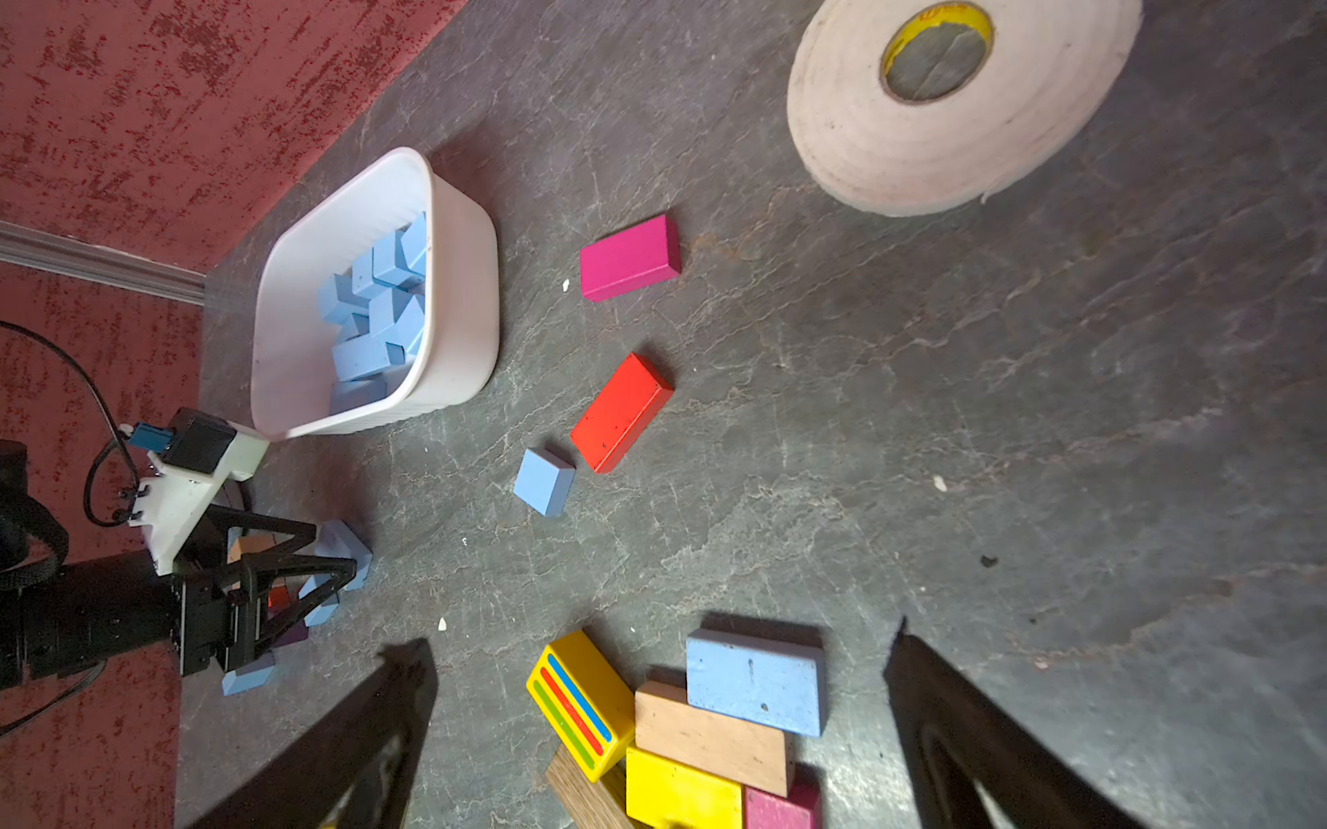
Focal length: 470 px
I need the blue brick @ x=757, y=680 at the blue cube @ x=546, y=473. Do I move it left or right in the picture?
left
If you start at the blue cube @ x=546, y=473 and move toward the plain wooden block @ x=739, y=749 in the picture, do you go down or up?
down
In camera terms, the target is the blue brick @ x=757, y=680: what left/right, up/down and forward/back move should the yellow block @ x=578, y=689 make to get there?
right by 83 mm; up by 21 mm; back by 31 mm
